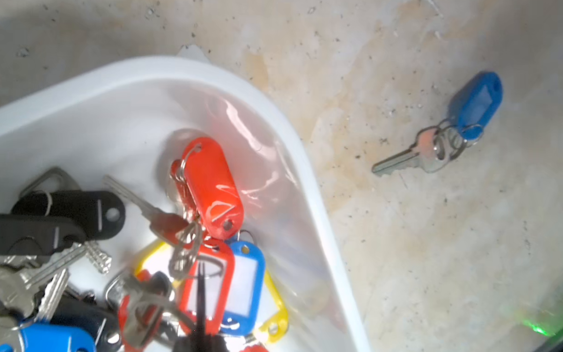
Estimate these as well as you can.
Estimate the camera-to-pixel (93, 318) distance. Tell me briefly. Along the camera's viewing axis, pixel (93, 318) is 5.1 inches out.
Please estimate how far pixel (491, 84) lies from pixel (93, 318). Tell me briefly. The segment joining pixel (491, 84) and pixel (93, 318) has a length of 10.3 inches.
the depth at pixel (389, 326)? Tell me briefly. The depth of pixel (389, 326) is 8.7 inches.
